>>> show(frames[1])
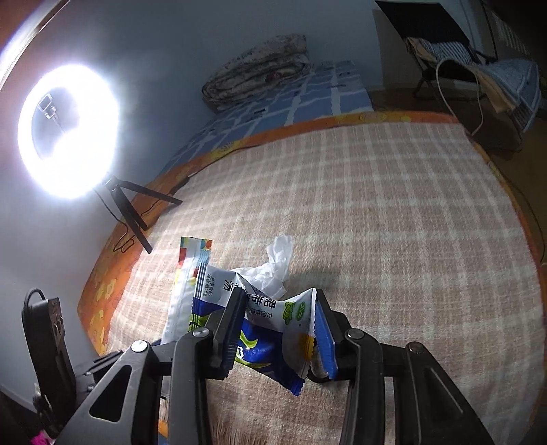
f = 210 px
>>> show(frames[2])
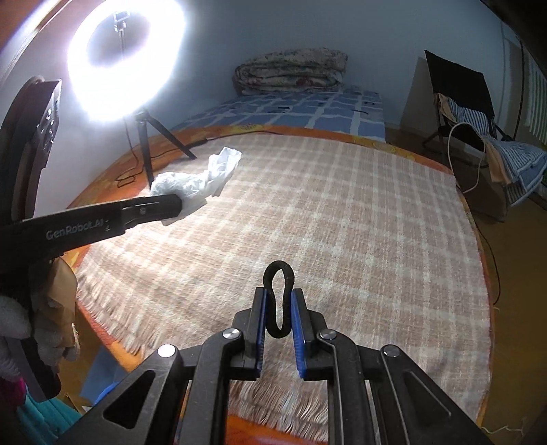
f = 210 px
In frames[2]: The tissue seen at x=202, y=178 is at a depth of 0.157 m.
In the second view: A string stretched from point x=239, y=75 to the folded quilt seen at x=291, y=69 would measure 0.367 m.
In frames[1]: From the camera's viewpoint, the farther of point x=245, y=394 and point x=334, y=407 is point x=245, y=394.
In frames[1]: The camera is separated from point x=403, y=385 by 0.050 m.
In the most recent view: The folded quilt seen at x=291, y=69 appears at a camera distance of 1.014 m.
